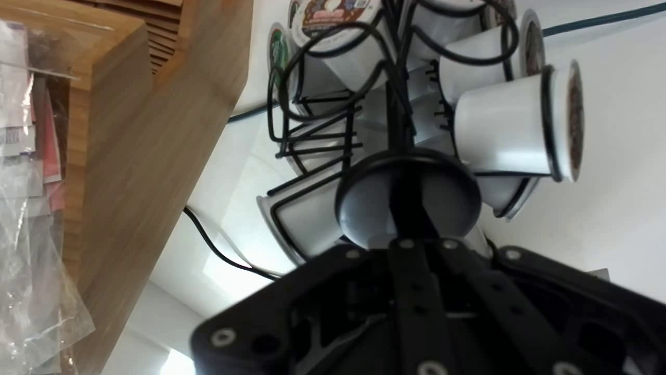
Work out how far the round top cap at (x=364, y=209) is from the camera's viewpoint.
About 0.180 m.

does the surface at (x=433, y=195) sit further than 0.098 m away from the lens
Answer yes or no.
Yes.

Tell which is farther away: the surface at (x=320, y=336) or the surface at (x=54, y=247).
The surface at (x=54, y=247).

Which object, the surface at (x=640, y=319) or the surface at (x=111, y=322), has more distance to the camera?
The surface at (x=111, y=322).

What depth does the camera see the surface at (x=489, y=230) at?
About 0.667 m.

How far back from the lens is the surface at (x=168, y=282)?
About 0.866 m.

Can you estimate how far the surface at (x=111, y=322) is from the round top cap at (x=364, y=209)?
About 0.178 m.

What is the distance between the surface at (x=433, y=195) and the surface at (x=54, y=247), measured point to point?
About 0.184 m.

